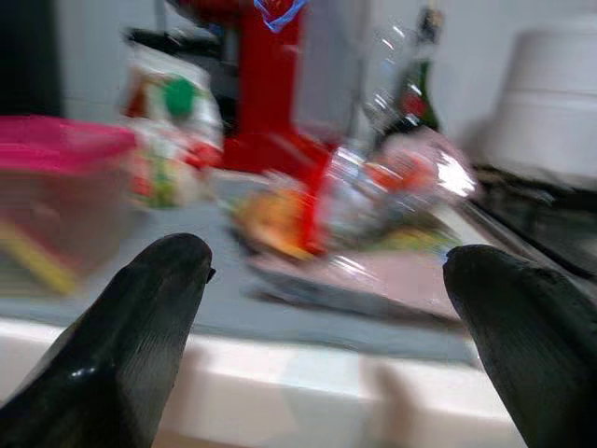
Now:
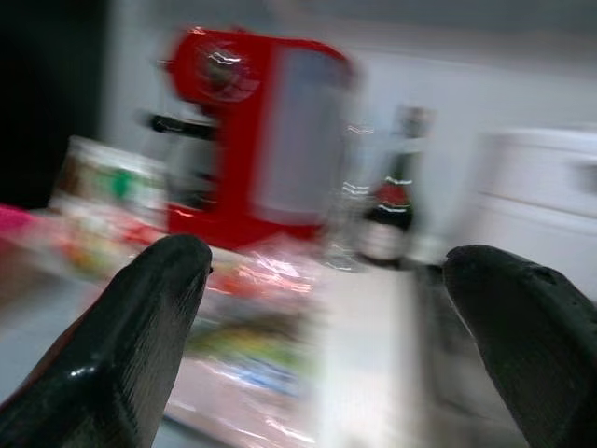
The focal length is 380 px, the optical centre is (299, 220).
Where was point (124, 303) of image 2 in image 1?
on the gripper
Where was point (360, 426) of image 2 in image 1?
hidden
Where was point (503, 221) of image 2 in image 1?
[546, 116]
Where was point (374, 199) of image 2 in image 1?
[398, 112]
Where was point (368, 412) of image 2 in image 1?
hidden
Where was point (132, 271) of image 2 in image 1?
on the gripper
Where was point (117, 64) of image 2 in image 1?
out of view
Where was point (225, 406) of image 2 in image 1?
hidden
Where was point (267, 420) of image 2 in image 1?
hidden
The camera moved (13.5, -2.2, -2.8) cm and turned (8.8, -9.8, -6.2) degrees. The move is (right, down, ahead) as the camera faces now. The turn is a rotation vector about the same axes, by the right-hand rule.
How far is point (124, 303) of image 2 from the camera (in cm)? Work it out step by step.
Match in image 1: it moves with the camera, so can't triangulate
Estimated depth ≈ 6.4 cm
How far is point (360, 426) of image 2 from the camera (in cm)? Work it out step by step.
Match in image 1: hidden, so can't triangulate
Estimated depth ≈ 22.9 cm
